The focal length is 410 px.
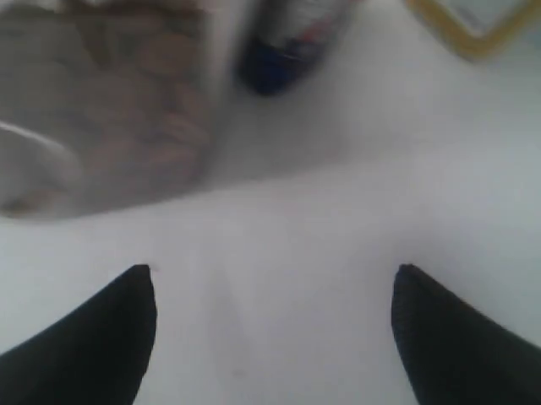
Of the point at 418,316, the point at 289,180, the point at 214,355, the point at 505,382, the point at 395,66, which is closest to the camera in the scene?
the point at 505,382

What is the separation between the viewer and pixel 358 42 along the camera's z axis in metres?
0.234

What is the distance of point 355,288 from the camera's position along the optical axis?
189mm

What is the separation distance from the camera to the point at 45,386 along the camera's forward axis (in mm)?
64

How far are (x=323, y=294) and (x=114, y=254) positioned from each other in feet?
0.301

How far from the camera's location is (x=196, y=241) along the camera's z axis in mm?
183

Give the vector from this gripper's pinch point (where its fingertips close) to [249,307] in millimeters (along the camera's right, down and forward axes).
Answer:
(-10, 21, 58)

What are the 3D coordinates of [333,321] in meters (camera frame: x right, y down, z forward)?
(0.028, 0.060, 0.182)

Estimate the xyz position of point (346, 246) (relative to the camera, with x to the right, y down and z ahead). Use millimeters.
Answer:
(36, 30, 194)

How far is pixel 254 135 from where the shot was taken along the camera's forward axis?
206 millimetres

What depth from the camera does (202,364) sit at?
16.7cm

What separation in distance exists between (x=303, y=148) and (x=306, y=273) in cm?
6.2

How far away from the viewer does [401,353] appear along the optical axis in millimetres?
113

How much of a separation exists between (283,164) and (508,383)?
5.78 inches

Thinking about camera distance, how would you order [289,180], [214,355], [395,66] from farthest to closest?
[395,66] → [289,180] → [214,355]

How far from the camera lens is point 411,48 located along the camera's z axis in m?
0.238

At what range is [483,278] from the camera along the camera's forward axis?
0.197 m

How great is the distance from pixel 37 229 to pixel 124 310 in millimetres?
101

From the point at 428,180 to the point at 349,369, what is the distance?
9.9cm

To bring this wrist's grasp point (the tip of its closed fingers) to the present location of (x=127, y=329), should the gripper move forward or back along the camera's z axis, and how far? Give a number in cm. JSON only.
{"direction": "back", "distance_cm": 2.3}

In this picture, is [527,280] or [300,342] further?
[527,280]

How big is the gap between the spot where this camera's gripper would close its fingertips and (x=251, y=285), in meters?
0.063

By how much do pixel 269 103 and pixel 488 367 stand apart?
164mm

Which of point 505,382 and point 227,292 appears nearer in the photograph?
point 505,382

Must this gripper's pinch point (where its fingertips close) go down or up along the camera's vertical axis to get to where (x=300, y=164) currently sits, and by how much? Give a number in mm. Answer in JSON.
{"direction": "up", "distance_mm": 41}

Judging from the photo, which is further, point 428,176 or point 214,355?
point 428,176

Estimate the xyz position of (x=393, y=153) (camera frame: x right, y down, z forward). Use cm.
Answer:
(6.3, -1.6, 21.4)
